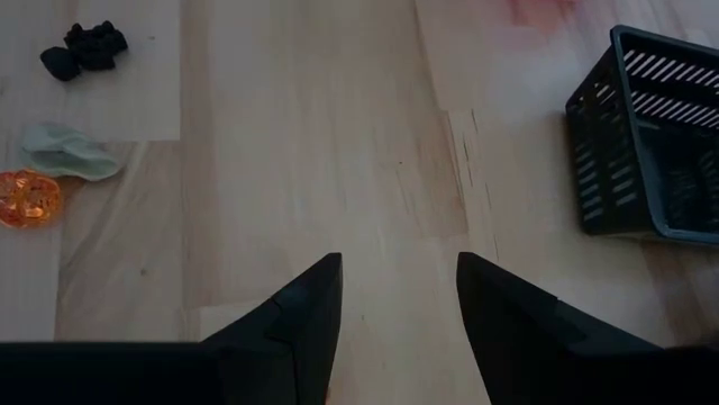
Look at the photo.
1. find the forward offset of the black trinket at (x=83, y=47) from the fingertips along the gripper's axis
86 millimeters
2. Which way must you shift to be aligned with the black slotted basket at (x=651, y=142): left or right?
right
3. For the fingers to point straight at the black trinket at (x=83, y=47), how much horizontal and vertical travel is needed?
left 140 millimeters and up 64 millimeters
4. How far ahead of your fingertips is the black slotted basket at (x=651, y=142), counting only the way the gripper faces?
144 millimeters
